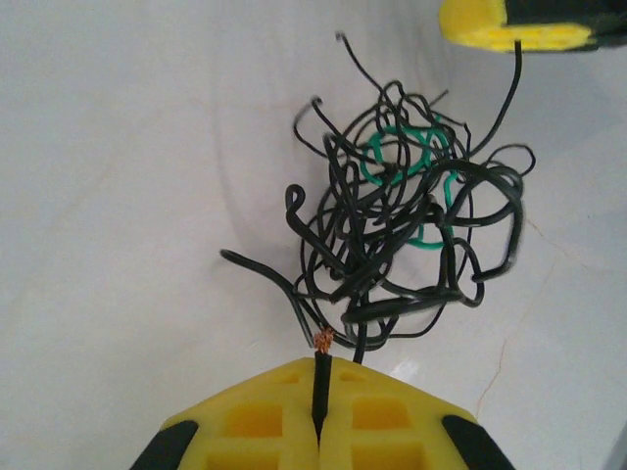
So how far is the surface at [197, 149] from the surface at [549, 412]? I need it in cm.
22.3 centimeters
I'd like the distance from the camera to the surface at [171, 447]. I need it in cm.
5.8 centimeters
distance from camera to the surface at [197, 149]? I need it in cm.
17.1 centimeters
